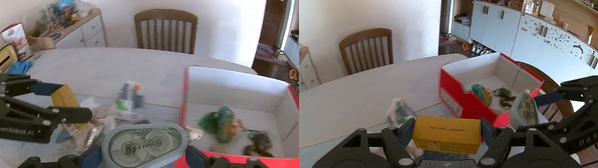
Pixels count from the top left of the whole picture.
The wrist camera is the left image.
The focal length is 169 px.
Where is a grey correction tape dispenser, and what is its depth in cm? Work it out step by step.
Location: (145, 150)
Endpoints: (101, 154), (186, 147)
Span in the image = sqrt((186 - 101)^2 + (154 - 147)^2) = 85 px
Actual span ≈ 7.0 cm
Depth = focal length * actual span / span in the image = 169 * 7.0 / 85 = 13.9 cm
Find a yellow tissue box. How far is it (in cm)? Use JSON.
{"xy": [4, 60], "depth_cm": 63.1}
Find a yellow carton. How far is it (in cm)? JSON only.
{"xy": [65, 96], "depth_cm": 19.9}
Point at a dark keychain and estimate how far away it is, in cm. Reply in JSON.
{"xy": [258, 142], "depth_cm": 31.0}
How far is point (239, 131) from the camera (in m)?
0.327
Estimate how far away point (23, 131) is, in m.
0.104
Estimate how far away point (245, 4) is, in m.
0.875
